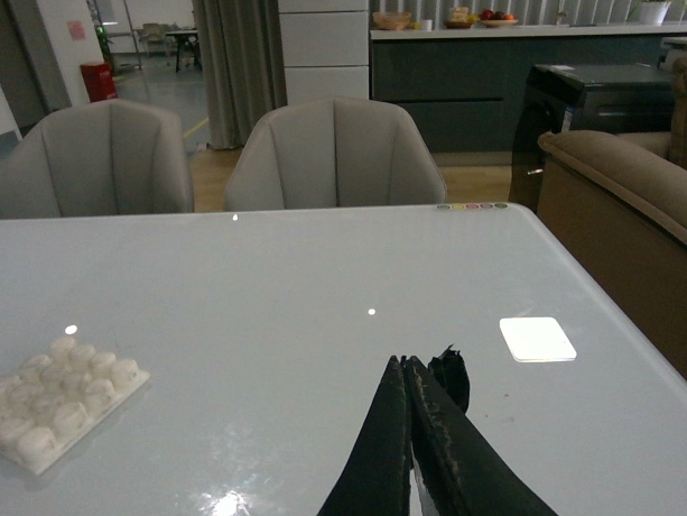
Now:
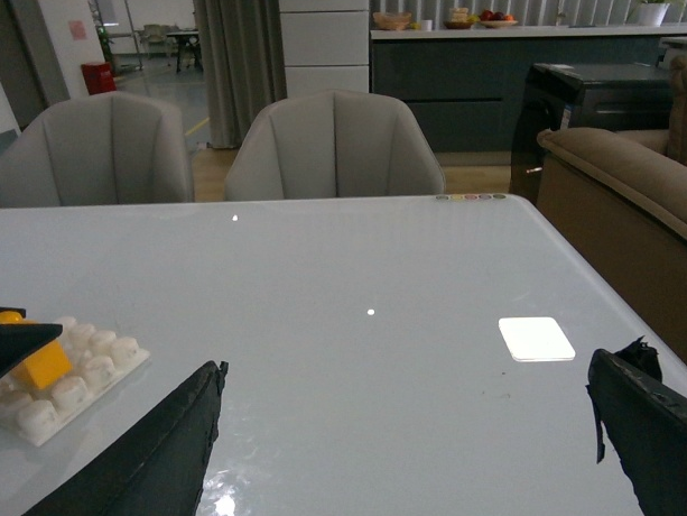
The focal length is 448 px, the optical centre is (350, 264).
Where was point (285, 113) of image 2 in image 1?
[285, 121]
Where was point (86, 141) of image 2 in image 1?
[85, 150]
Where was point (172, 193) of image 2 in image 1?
[171, 202]
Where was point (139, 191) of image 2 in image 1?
[139, 199]
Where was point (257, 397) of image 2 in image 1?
[258, 421]
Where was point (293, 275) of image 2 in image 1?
[293, 290]
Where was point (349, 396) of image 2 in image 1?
[350, 420]
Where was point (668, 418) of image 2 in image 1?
on the gripper
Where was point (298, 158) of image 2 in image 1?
[298, 166]
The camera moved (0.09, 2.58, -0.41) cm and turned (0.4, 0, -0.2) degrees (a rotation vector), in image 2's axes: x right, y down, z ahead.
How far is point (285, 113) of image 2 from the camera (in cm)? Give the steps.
Match in image 1: (285, 121)
Lens distortion: small
With the camera's turn undone = (285, 121) rotated by (-0.4, 0, 0.2) degrees = (286, 124)
Disparity in y = 124 − 113 = 11 px
Pixels from centre = 124 − 264 = -140 px
Depth = (focal length × move down − pixels from centre × move ahead) / disparity = (448 × 2.58 − (-140) × (-0.41)) / 11 = (1155.84 − 57.4) / 11 = 1098.44 / 11 = 99.9 cm
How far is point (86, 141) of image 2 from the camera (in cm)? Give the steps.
Match in image 1: (85, 150)
Lens distortion: small
With the camera's turn undone = (85, 150) rotated by (-0.4, 0, 0.2) degrees = (86, 152)
Disparity in y = 152 − 141 = 11 px
Pixels from centre = 152 − 264 = -112 px
Depth = (focal length × move down − pixels from centre × move ahead) / disparity = (448 × 2.58 − (-112) × (-0.41)) / 11 = (1155.84 − 45.92) / 11 = 1109.92 / 11 = 100.9 cm
